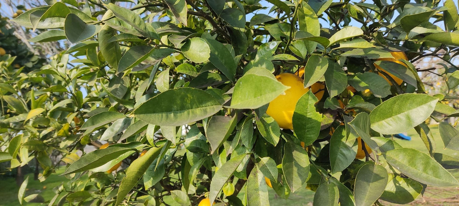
> Is point (402, 161) nearer to the camera than the green leaf located at (180, 108), or the other way round?
the green leaf located at (180, 108)
> How much farther off is the ripe lemon located at (286, 100) than point (401, 162)?
9.6cm
> closest to cam between point (408, 107) and point (211, 80)?
point (408, 107)
> Please estimate how far the ripe lemon located at (286, 100) lies from the green leaf located at (180, 108).
20.1cm
